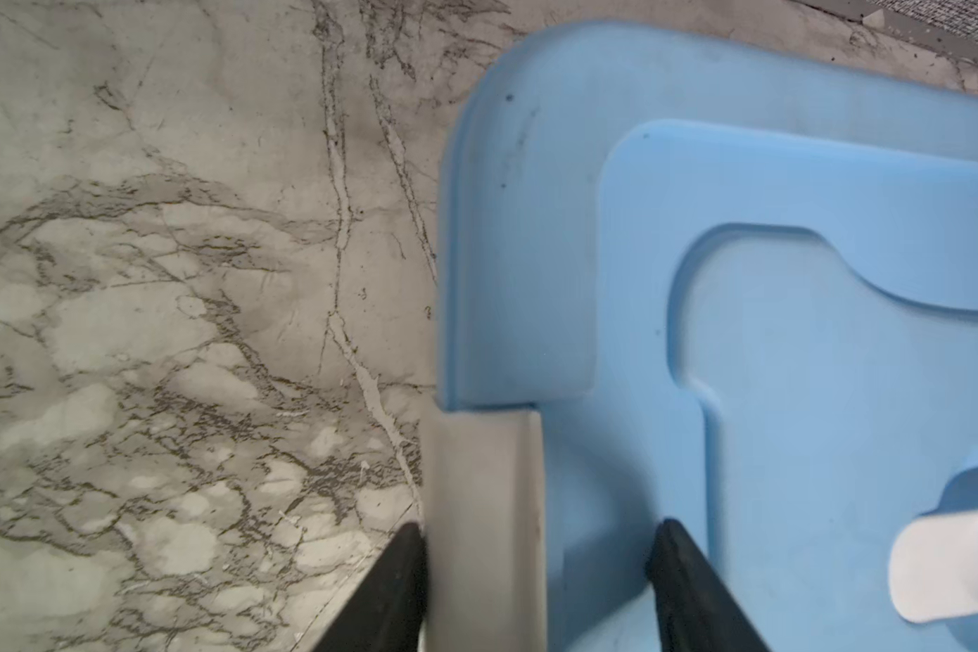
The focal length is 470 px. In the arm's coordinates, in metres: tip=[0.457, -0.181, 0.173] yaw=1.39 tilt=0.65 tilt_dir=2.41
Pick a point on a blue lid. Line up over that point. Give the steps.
Blue lid: pixel (820, 292)
Going straight down, the gripper lands at: (531, 554)
Error right in the picture ≈ 0.067 m
Error up in the picture ≈ 0.049 m
Picture right, in the arm's axes = (cos(yaw), sin(yaw)) = (cos(1.39), sin(1.39)) = (0.180, 0.984)
Picture up, in the arm's axes = (-sin(yaw), cos(yaw)) = (-0.984, 0.180)
Move = error right × picture right + error up × picture up = 0.067 × (0.180, 0.984) + 0.049 × (-0.984, 0.180) = (-0.036, 0.075) m
New position = tip + move = (0.457, -0.181) + (-0.036, 0.075) = (0.421, -0.106) m
Length of the move = √((-0.036)² + 0.075²) = 0.083 m
Lined up before the move (within 0.02 m)? 0.083 ≥ 0.02, so no
